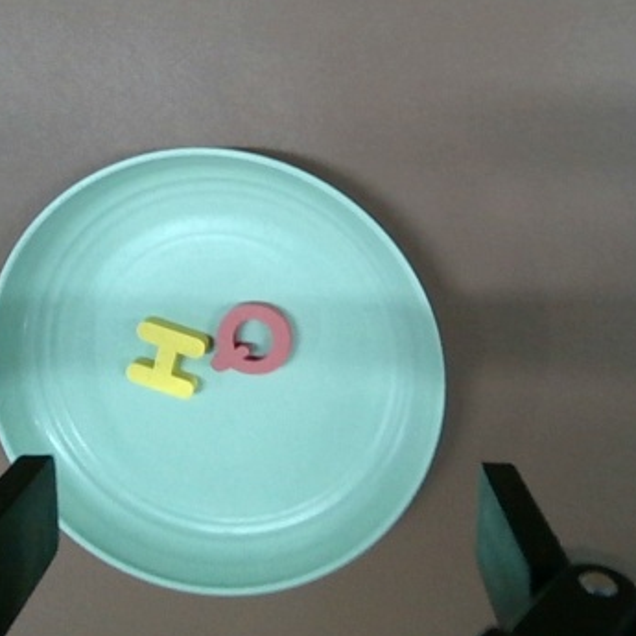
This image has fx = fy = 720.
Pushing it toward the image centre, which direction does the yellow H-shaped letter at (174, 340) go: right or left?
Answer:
Right.
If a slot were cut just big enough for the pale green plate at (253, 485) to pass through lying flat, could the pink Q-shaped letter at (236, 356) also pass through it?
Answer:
Yes.
